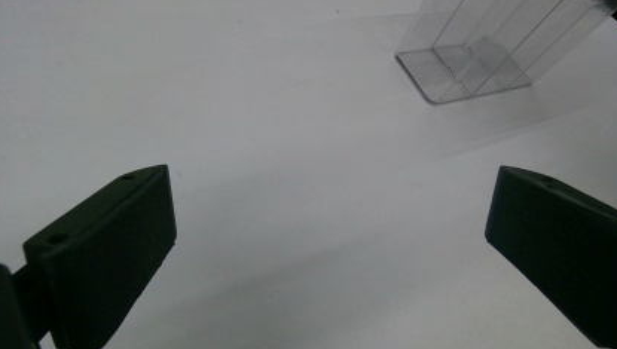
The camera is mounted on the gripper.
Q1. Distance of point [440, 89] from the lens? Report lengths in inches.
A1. 9.8 in

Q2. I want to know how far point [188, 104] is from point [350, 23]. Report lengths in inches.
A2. 6.5 in

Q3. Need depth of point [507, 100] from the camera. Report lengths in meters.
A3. 0.274 m

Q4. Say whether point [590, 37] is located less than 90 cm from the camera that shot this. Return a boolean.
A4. True

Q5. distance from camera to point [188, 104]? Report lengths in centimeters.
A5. 19.3 cm

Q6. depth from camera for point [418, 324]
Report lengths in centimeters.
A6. 15.9 cm

